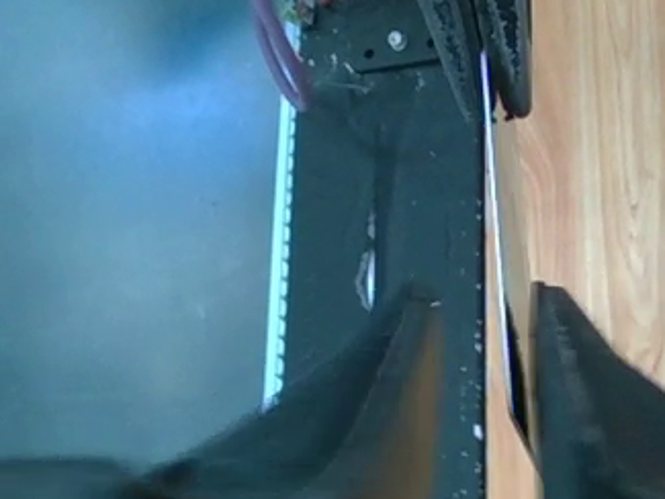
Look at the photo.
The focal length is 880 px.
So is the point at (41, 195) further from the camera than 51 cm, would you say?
Yes
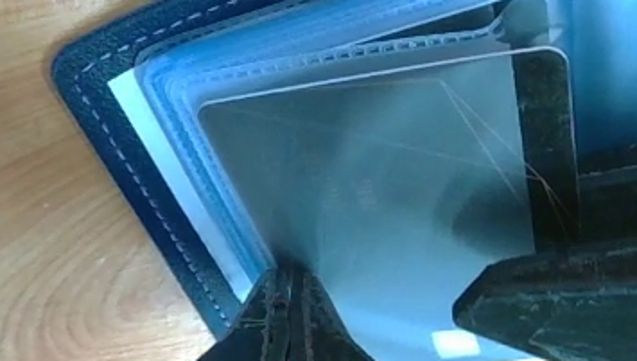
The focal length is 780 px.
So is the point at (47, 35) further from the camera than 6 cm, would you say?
Yes
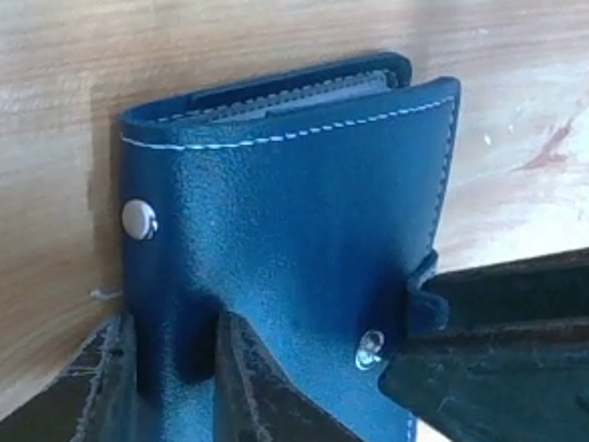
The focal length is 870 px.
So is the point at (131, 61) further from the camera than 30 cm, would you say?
No
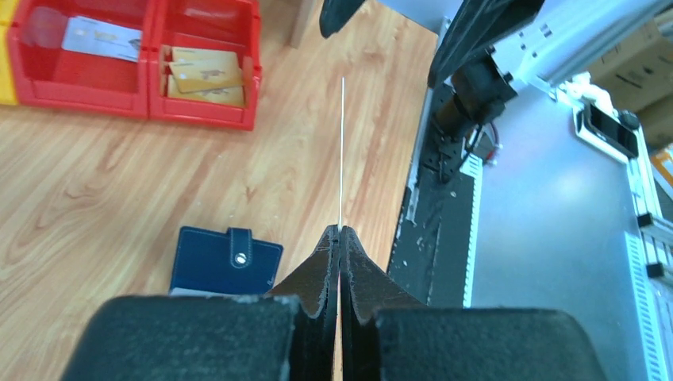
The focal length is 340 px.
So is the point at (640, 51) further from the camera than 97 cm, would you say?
Yes
